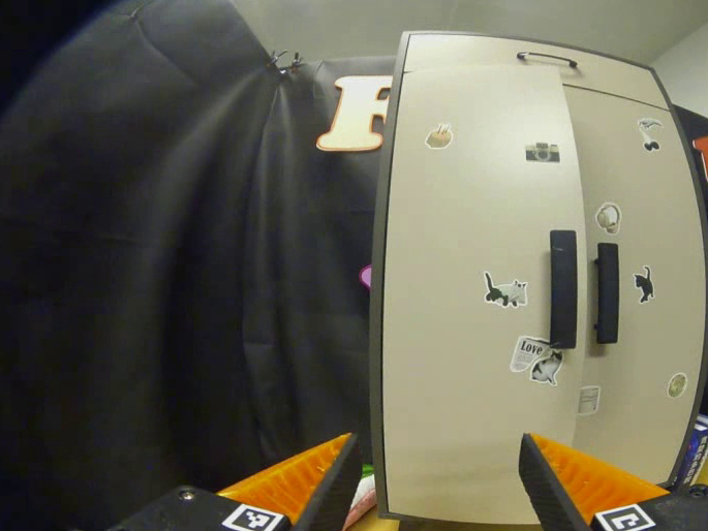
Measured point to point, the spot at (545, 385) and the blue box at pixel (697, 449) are 34 cm apart.
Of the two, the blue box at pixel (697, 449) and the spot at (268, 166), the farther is the spot at (268, 166).
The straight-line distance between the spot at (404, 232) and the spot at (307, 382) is 58 cm.
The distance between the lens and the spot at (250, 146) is 79 cm.
